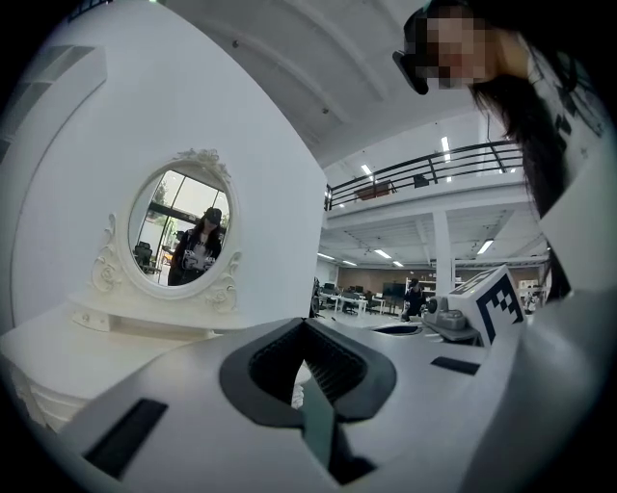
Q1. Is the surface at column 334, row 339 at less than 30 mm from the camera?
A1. no

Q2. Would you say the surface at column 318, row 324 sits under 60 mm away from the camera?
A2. no

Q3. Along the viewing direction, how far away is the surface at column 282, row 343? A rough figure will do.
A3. ~78 mm

